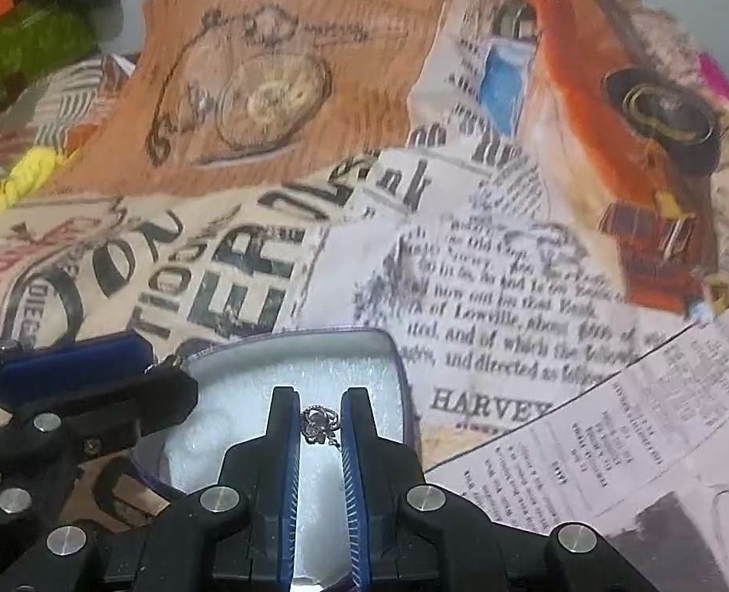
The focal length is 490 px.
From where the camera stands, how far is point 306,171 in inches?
15.55

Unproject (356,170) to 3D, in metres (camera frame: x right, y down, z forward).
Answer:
(-0.005, -0.083, 0.317)

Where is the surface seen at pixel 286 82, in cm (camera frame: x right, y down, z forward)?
(-7.8, -22.2, 47.2)

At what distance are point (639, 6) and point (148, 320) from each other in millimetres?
659

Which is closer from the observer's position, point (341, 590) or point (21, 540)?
point (21, 540)

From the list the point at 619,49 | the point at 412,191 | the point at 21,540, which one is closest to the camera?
the point at 21,540

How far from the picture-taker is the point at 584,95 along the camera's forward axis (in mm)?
453

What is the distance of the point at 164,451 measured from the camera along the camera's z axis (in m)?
0.152

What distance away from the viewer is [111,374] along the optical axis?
0.453ft

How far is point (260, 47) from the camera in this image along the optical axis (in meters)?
0.482

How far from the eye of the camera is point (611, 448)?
16.1cm

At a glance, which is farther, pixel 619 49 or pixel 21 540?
pixel 619 49

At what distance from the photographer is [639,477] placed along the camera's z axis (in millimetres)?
151

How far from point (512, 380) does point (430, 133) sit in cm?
23.2

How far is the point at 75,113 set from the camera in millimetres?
811

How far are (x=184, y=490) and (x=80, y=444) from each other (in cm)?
4.9

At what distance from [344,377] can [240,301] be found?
0.074 metres
